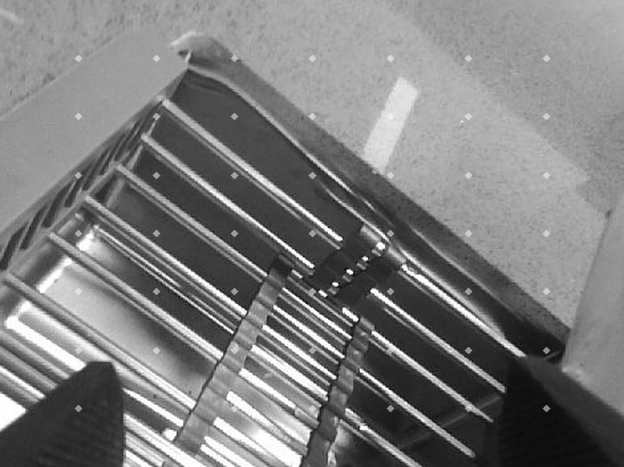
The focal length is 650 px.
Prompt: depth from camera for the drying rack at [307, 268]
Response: ~441 mm.

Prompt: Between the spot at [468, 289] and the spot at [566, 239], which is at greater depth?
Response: The spot at [566, 239].

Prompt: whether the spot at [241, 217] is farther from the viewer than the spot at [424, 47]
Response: No.

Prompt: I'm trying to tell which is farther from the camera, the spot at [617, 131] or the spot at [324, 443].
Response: The spot at [617, 131].

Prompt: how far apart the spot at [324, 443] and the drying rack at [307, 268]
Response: ~115 mm.

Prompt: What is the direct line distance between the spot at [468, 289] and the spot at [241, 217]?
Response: ~171 mm.

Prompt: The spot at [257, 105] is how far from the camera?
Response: ~436 mm.

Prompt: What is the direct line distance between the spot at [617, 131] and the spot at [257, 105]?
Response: ~502 mm.

